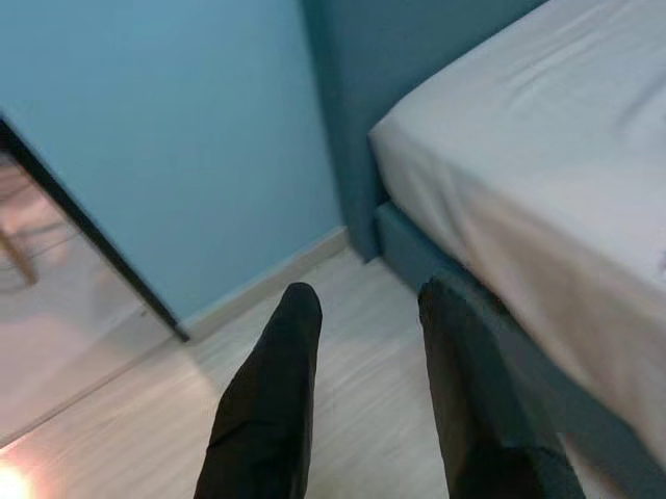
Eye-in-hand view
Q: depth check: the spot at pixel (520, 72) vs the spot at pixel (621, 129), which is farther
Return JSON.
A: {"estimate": "spot at pixel (520, 72)"}
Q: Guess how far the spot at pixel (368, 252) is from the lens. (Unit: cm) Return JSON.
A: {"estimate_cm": 98.2}
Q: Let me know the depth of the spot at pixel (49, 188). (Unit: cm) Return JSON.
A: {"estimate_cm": 59.3}
